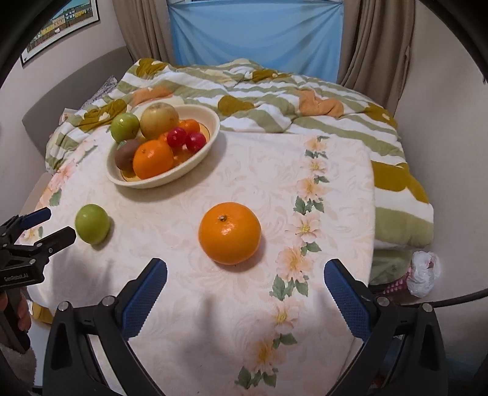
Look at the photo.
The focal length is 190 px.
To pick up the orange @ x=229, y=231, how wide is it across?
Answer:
2.2 inches
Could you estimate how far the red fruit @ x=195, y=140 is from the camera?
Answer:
9.8 inches
